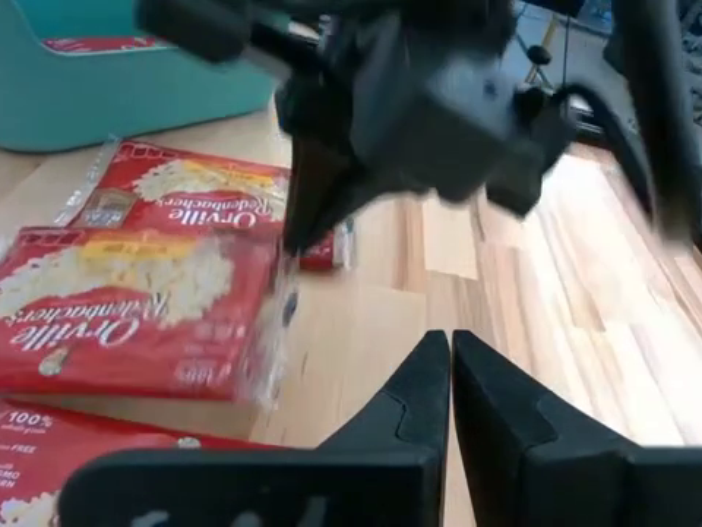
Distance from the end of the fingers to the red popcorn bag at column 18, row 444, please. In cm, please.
About 18.6 centimeters from the red popcorn bag at column 18, row 444.
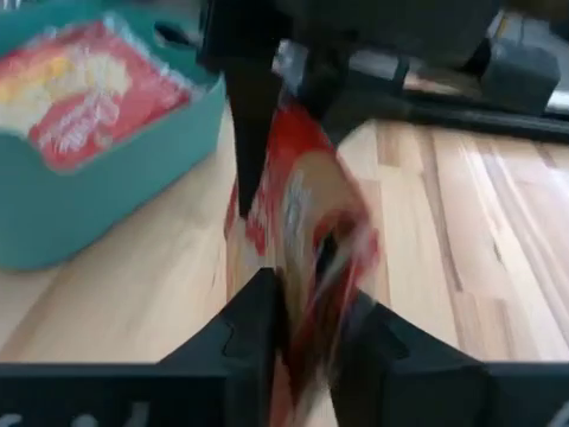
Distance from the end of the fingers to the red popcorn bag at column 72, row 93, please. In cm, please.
About 23.9 centimeters from the red popcorn bag at column 72, row 93.
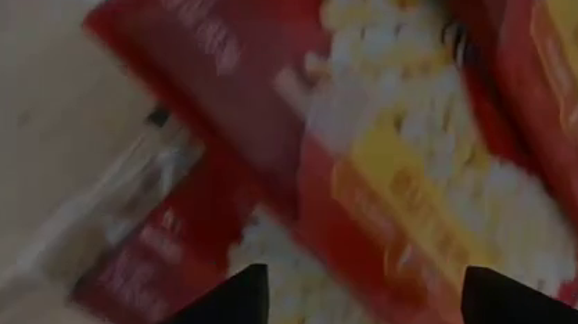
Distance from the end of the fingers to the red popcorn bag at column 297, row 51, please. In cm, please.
About 5.7 centimeters from the red popcorn bag at column 297, row 51.
